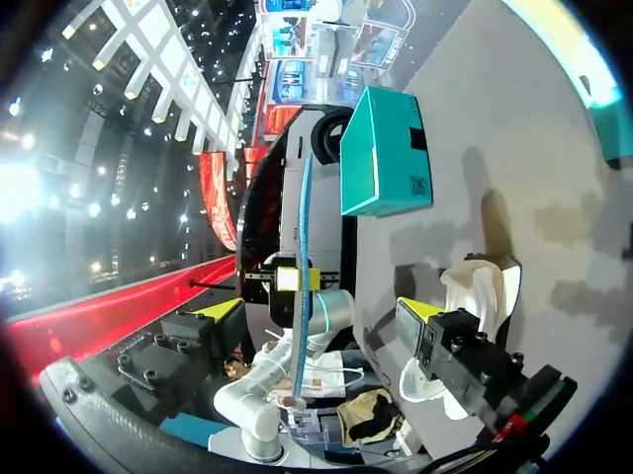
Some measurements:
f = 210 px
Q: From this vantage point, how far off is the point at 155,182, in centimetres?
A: It's roughly 433.1 centimetres from the lens.
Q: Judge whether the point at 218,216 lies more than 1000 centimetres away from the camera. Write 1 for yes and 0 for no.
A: 0
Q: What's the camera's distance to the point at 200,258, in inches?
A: Depth: 240.2 inches.
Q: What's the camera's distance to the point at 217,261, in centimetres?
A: Its depth is about 634.8 centimetres.
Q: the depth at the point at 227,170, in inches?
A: Approximately 242.2 inches.
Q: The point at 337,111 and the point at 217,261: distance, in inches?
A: Close to 231.3 inches.
